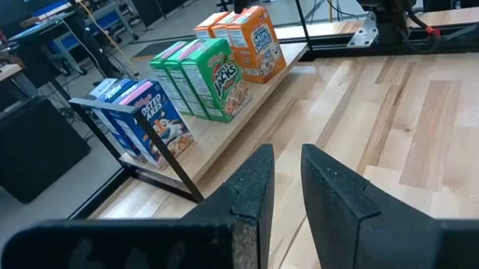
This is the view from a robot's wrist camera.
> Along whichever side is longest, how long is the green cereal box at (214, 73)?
13.7 centimeters
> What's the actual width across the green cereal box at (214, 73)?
7.9 centimeters
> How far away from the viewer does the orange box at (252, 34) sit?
52.7 centimeters
